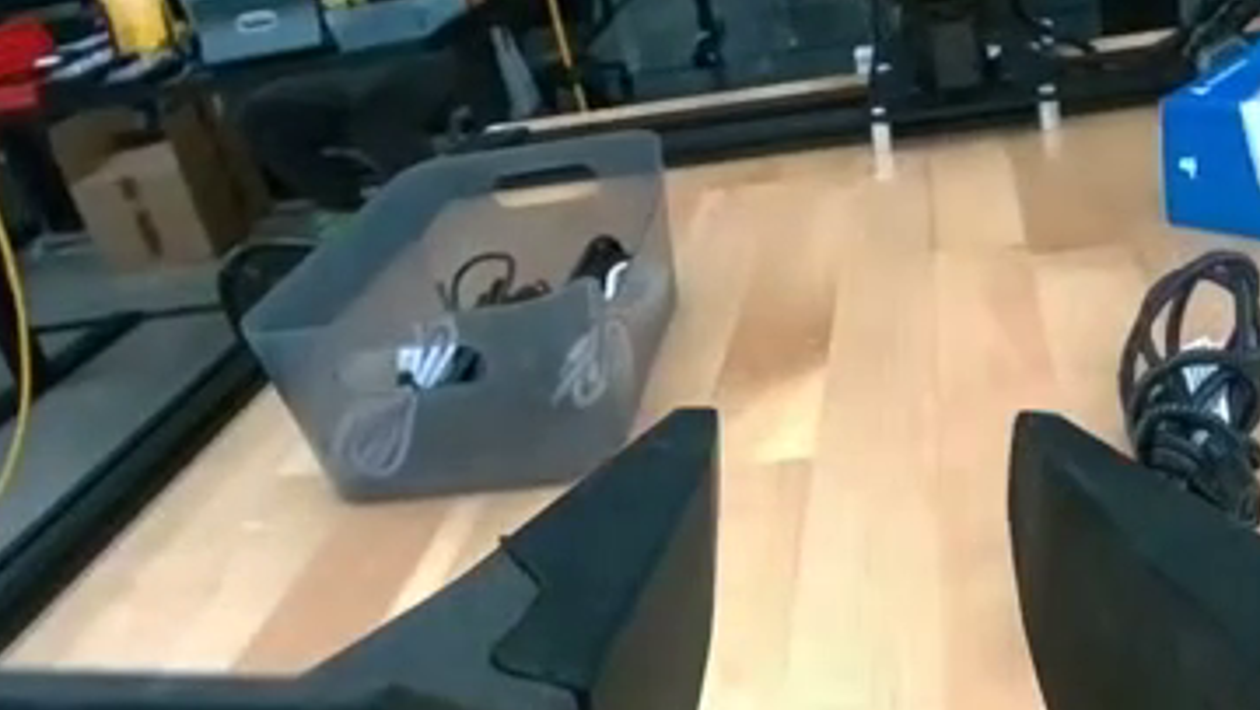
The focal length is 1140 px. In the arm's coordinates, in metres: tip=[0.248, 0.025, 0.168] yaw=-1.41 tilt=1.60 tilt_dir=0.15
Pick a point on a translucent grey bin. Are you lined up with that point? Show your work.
Translucent grey bin: pixel (516, 428)
Going straight down, the gripper lands: below the image
Error right in the image ≈ -0.126 m
Error up in the image ≈ 0.293 m
Image right, in the arm's axes = (cos(yaw), sin(yaw)) = (cos(-1.41), sin(-1.41)) = (0.160, -0.987)
Image up, in the arm's axes = (-sin(yaw), cos(yaw)) = (0.987, 0.160)
Move = error right * image right + error up * image up = -0.126 * (0.160, -0.987) + 0.293 * (0.987, 0.160) = (0.269, 0.171) m
Target = tip + move = (0.248, 0.025) + (0.269, 0.171) = (0.517, 0.196) m
Length of the move = sqrt(0.269^2 + 0.171^2) = 0.319 m
Lined up (within 0.02 m)? 0.319 >= 0.02, so no
